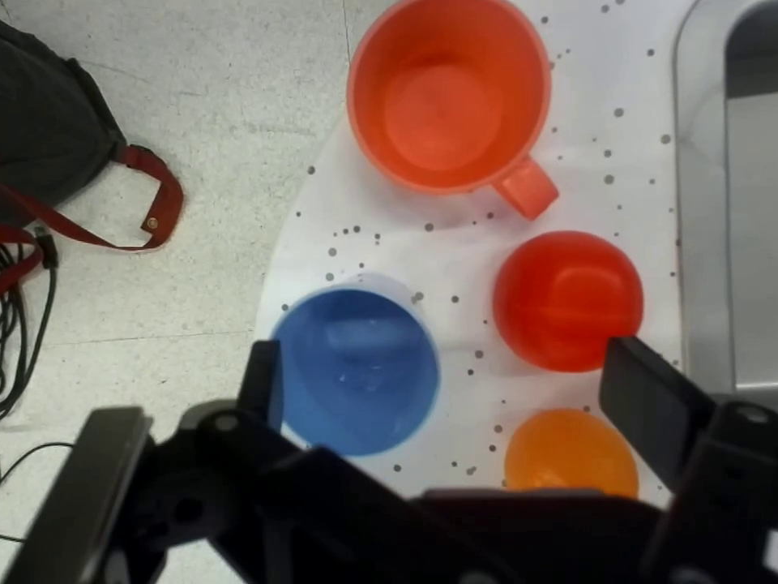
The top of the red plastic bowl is 1.4 in above the table.
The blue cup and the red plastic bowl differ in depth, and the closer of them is the red plastic bowl.
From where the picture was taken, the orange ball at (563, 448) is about 7.6 in away.
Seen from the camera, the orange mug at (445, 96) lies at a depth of 8.1 in.
